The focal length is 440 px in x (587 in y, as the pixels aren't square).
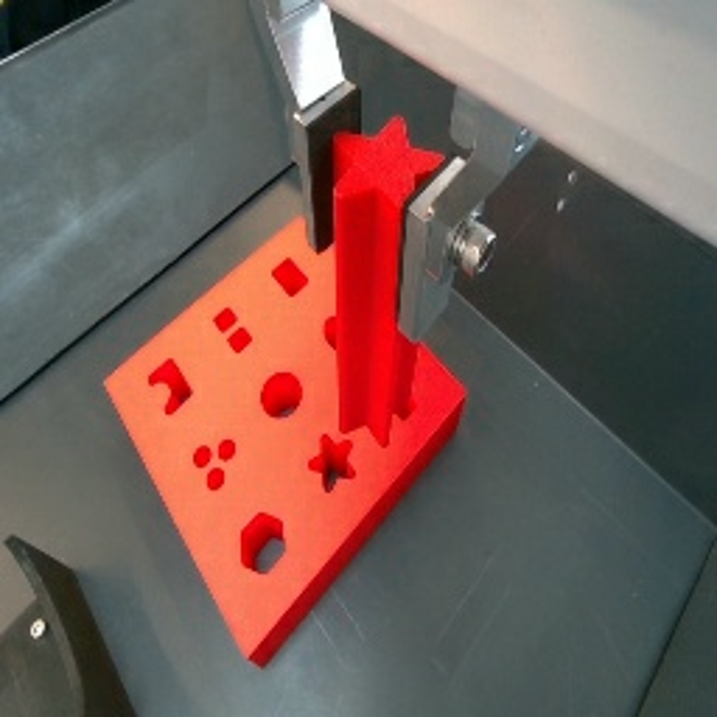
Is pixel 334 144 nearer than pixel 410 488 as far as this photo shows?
Yes

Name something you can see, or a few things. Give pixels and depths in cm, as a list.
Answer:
- red block [208, 550]: 32.1 cm

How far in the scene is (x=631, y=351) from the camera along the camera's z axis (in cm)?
34.9

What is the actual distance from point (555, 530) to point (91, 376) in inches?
18.10

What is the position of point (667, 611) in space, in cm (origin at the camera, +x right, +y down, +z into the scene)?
(24.6, 14.8, 33.6)

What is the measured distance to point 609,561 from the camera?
1.159ft

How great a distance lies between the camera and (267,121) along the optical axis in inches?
21.95

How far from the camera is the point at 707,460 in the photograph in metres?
0.342

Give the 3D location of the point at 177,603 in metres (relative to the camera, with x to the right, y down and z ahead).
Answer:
(-0.140, 0.150, 0.353)

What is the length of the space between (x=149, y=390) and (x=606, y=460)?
409mm

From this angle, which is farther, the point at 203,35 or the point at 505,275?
the point at 203,35

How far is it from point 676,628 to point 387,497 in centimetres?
23.1

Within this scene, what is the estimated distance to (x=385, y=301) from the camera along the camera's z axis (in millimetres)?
141

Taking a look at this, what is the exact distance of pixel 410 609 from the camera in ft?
1.132

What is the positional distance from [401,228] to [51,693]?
383mm

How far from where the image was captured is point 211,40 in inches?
20.60

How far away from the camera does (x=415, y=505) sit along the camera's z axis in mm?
380

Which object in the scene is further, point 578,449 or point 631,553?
point 578,449
